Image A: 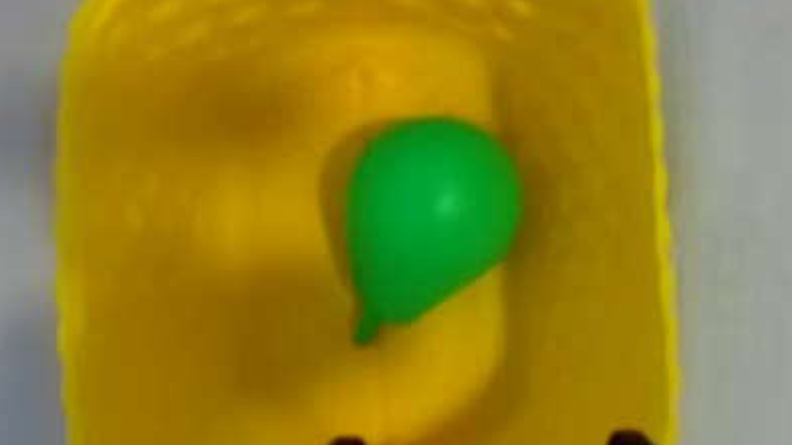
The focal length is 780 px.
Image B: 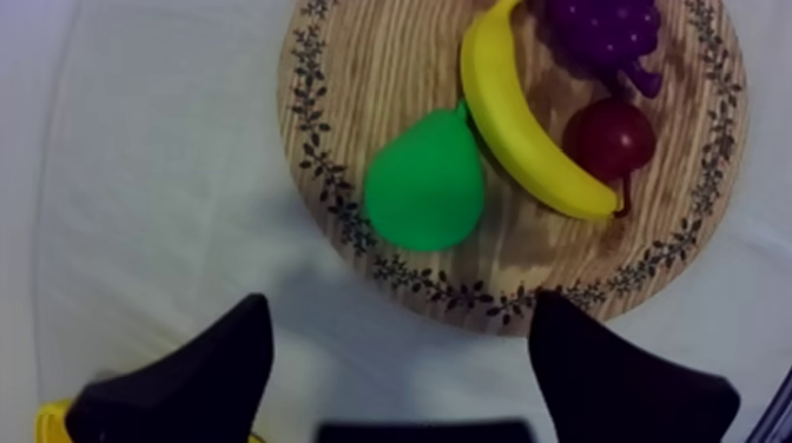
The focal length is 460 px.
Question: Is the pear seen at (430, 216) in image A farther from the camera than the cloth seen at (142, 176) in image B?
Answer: No

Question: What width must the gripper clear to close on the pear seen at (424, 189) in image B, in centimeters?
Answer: 7.0

